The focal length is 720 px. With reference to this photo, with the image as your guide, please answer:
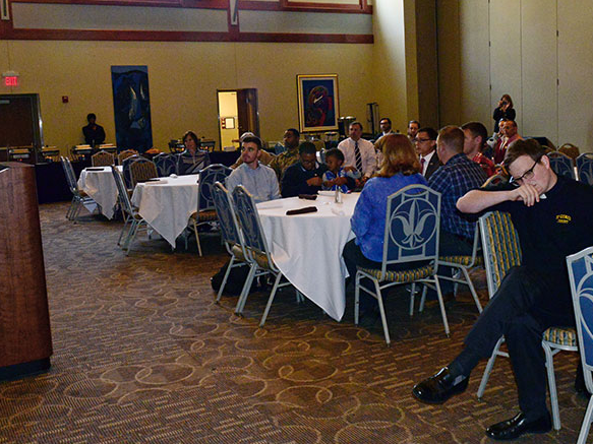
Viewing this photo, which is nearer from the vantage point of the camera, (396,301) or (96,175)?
(396,301)

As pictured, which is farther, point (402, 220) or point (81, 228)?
point (81, 228)

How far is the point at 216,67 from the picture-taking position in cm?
1571

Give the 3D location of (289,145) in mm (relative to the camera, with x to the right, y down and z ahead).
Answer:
(-78, -879, 8279)

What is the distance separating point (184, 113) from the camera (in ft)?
51.0

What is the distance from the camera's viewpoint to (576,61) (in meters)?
12.9

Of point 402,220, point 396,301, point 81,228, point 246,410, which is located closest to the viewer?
point 246,410

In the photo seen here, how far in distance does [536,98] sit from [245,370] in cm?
1137

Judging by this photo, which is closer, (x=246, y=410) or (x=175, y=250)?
(x=246, y=410)

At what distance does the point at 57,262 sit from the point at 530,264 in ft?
19.4

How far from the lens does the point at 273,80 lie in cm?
1626

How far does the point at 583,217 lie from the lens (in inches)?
126

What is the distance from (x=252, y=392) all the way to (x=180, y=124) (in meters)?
12.2

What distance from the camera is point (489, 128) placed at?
49.5ft

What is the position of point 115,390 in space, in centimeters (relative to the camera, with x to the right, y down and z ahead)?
(-99, 93, 406)

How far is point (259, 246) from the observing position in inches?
198

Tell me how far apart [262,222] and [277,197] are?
6.04 feet

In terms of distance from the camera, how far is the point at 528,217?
3.31 metres

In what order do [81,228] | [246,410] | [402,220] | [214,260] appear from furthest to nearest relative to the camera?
[81,228] → [214,260] → [402,220] → [246,410]

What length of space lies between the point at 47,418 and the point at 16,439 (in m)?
0.24

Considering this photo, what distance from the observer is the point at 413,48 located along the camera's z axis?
52.1ft

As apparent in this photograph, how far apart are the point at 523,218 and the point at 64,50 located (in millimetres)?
12879

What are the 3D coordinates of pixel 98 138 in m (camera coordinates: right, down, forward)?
(-3.92, -1.66, 14.54)
